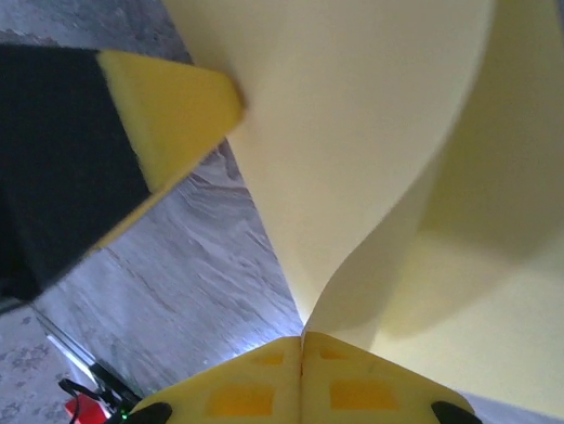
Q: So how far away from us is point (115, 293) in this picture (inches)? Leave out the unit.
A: 12.4
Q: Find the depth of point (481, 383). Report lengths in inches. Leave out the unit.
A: 4.6
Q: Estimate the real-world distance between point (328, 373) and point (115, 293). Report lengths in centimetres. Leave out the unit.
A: 27.7
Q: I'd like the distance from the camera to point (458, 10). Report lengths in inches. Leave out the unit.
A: 3.0
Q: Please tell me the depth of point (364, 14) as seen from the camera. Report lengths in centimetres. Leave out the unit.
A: 9.0
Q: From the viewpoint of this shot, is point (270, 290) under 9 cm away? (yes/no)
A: No.
